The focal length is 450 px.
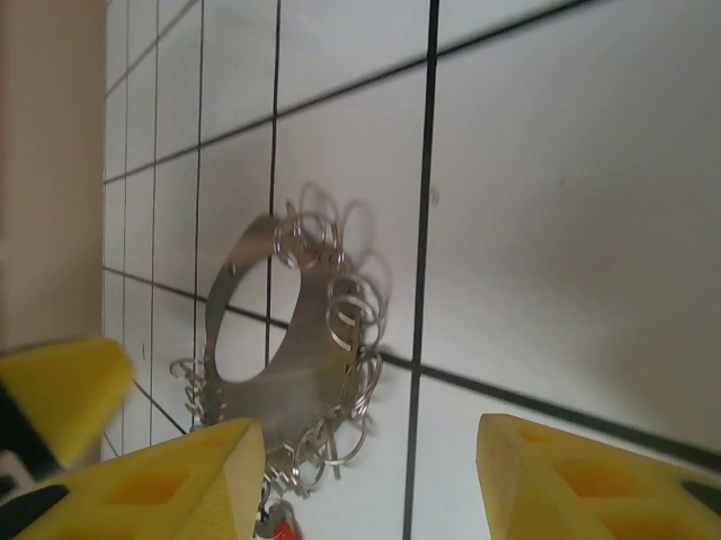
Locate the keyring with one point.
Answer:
[299,360]

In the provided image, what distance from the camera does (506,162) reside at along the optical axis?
0.399ft

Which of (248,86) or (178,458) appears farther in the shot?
(248,86)

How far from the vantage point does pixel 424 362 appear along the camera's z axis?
14.5 cm

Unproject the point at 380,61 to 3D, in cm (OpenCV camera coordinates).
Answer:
(0.7, -7.7, 16.0)

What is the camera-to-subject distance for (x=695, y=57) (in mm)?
89

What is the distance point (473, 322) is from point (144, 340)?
351 mm

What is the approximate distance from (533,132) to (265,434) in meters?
0.185

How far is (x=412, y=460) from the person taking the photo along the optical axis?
14.9cm

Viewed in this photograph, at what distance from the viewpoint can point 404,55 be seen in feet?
0.493

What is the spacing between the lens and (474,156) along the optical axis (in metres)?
0.129

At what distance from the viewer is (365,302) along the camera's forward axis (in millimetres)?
166

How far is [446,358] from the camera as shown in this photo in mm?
138

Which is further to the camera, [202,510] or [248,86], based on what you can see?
[248,86]

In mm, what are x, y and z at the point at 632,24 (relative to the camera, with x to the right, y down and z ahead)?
(60, -56, 98)

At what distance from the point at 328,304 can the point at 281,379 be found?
5.4 centimetres

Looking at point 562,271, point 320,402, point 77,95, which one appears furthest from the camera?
point 77,95

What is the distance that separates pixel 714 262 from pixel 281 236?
6.56 inches
